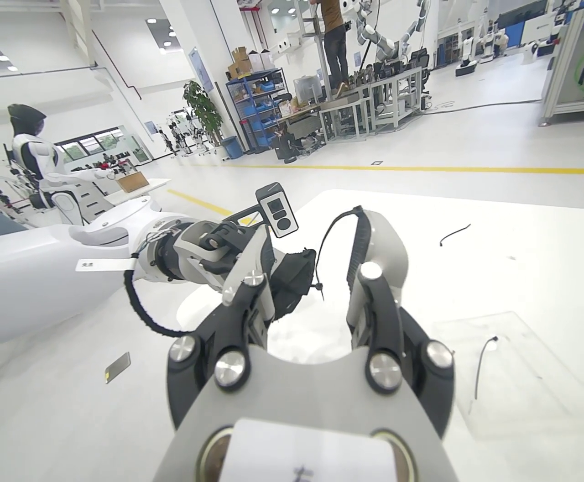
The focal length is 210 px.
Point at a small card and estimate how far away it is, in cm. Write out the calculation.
Pixel: (264, 451)
Edges: (228, 450), (392, 450)
Size in the image = 392 − 228 = 164 px
Actual size ≈ 3.4 cm
Depth = focal length × actual size / size in the image = 210 × 3.4 / 164 = 4.4 cm
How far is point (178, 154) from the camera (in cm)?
594.8
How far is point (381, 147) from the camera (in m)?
3.114
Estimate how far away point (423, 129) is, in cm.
327.1
